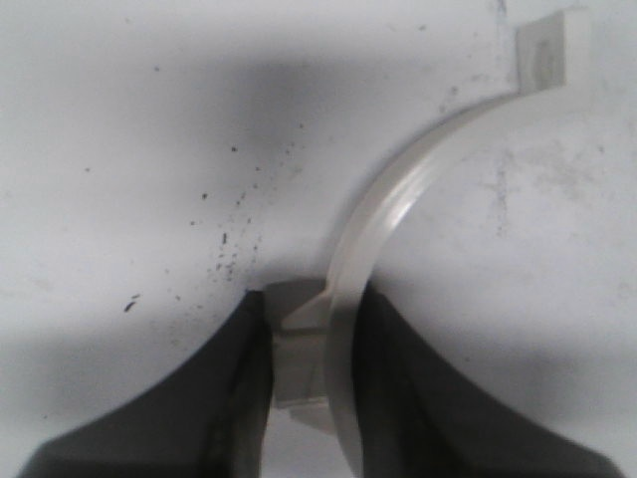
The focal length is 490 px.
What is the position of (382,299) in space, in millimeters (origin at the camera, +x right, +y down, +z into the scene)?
(15, 19, 113)

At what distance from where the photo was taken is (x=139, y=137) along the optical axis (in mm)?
115

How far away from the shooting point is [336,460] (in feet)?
0.425

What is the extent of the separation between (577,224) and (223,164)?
0.090 m

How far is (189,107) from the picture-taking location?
0.115 m

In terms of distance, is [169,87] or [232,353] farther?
[169,87]

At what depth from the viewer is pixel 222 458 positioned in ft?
0.216

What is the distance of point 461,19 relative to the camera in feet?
0.380

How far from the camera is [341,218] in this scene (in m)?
0.121

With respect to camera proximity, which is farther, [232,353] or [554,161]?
[554,161]

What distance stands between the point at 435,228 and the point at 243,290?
0.051m

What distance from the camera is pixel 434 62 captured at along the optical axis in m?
0.117

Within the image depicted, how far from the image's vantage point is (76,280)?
4.69 inches

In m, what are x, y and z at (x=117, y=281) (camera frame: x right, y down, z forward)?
(-0.049, 0.016, 0.120)

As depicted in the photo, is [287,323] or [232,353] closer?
[232,353]

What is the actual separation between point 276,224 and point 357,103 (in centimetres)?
3.5

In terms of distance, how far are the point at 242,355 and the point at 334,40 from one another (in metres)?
0.074

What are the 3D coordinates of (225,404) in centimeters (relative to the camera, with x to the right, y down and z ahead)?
(-1.3, 2.7, 7.1)

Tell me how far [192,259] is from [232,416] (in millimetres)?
53

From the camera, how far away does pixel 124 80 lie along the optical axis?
0.113m

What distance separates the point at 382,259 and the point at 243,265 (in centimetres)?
3.5
